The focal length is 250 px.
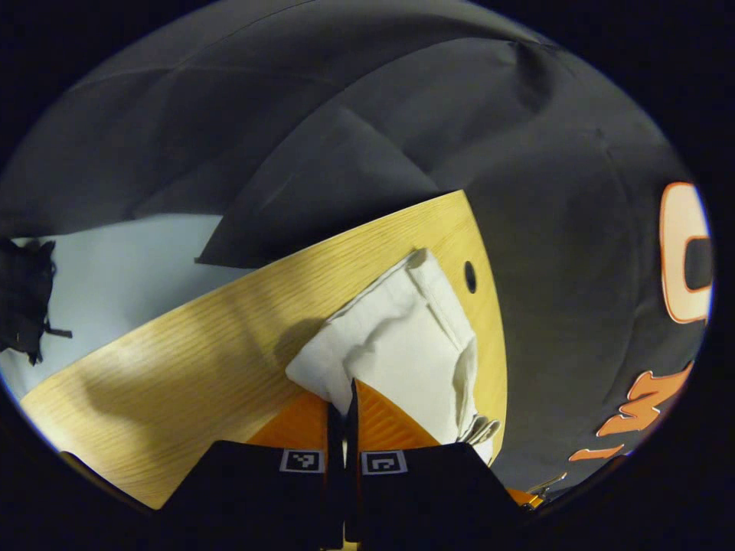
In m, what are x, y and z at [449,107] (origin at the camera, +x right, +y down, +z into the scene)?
(0.141, -0.305, 0.290)

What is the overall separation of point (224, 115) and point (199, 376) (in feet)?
1.280

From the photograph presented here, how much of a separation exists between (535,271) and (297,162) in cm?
53.9

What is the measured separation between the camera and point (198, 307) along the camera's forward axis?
0.102 metres

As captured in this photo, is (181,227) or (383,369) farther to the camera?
(181,227)

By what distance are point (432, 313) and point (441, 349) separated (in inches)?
1.90

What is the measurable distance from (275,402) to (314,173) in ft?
1.412

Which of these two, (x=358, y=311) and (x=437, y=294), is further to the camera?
(x=437, y=294)

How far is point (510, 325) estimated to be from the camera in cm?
53.7

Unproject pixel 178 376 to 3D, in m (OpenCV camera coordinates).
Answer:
(-0.092, 0.057, 0.084)

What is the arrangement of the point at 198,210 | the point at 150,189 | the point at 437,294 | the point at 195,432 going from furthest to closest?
the point at 198,210
the point at 150,189
the point at 437,294
the point at 195,432

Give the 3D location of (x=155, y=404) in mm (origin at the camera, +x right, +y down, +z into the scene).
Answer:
(-103, 73, 70)

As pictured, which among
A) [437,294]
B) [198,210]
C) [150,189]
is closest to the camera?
[437,294]

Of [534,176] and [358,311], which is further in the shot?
[534,176]

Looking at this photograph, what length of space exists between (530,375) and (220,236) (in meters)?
0.930

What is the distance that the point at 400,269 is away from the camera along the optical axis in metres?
0.228

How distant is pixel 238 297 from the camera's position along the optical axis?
11.9 cm

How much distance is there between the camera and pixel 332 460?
0.062 meters

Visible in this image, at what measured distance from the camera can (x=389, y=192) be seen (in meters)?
0.479

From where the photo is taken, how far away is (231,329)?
4.43 inches

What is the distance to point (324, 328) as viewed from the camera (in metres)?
0.153

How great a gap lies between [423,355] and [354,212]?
39.8cm

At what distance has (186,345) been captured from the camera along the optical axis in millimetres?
92
